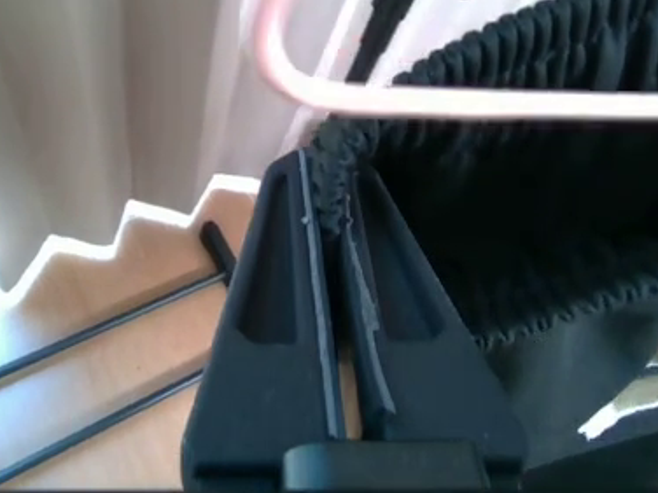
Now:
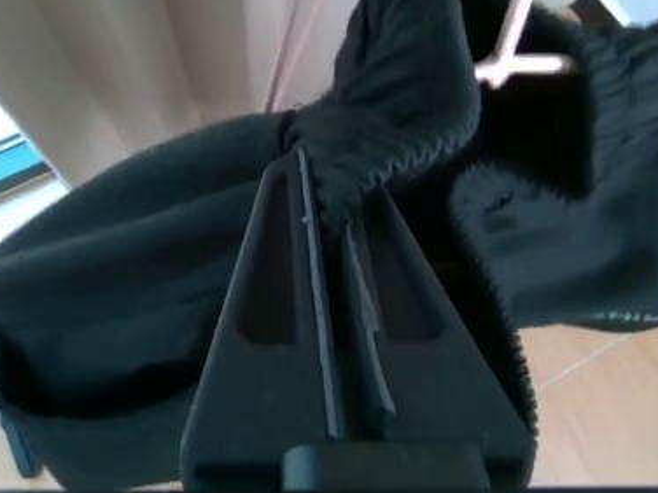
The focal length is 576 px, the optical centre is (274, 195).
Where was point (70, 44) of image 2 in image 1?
[4, 37]
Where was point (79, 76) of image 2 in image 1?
[5, 85]
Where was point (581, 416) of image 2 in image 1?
out of view
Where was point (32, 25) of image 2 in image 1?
out of view
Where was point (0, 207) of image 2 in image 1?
out of view
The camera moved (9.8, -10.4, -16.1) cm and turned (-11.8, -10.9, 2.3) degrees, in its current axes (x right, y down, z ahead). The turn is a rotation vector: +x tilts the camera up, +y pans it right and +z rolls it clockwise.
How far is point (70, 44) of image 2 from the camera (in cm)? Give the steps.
Match in image 1: (4, 37)
Lens distortion: small
Without the rotation = (4, 37) rotated by (11.8, 10.9, -2.3) degrees = (105, -74)
Shift in y = -74 - 44 = -118 px
Pixels from centre = -74 - 195 = -269 px
Depth = (focal length * move down - pixels from centre * move ahead) / shift = (576 * (-10.4) - (-269) * (-16.1)) / (-118) = (-5990.4 - 4330.9) / (-118) = -10321.3 / (-118) = 87.5 cm
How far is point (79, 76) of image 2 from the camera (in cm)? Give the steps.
Match in image 1: (5, 85)
Lens distortion: small
Without the rotation = (5, 85) rotated by (11.8, 10.9, -2.3) degrees = (111, -24)
Shift in y = -24 - 76 = -100 px
Pixels from centre = -24 - 195 = -219 px
Depth = (focal length * move down - pixels from centre * move ahead) / shift = (576 * (-10.4) - (-219) * (-16.1)) / (-100) = (-5990.4 - 3525.9) / (-100) = -9516.3 / (-100) = 95.2 cm
